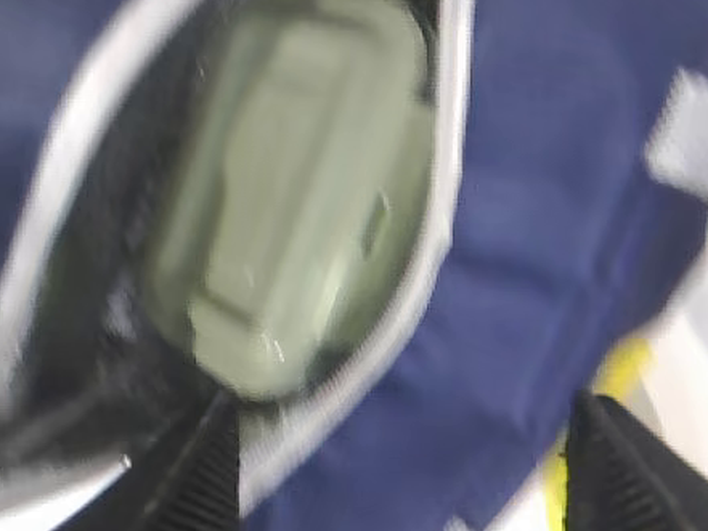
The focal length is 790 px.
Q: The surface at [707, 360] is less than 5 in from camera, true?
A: no
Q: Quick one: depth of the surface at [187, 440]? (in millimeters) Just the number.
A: 102
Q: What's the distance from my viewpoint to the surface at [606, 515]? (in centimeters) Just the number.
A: 9.8
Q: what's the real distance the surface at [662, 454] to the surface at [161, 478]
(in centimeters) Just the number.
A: 6.0
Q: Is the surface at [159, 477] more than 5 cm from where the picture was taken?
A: yes
